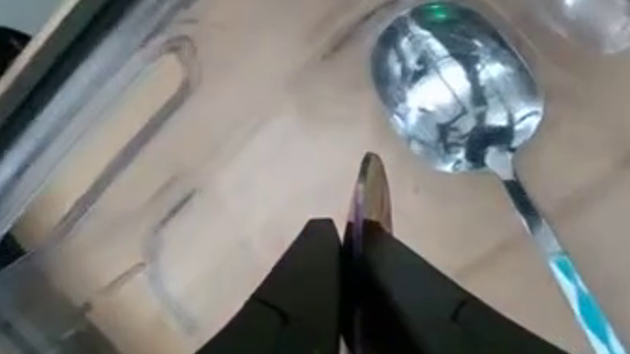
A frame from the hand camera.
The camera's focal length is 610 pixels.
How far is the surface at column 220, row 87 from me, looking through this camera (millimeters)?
169 mm
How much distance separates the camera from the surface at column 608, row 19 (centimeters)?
14.9 cm
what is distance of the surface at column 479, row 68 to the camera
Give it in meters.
0.150 m
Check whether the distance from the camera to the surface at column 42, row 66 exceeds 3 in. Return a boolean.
true
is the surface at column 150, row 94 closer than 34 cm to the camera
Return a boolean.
true
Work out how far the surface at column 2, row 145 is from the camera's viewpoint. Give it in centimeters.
18.1 cm
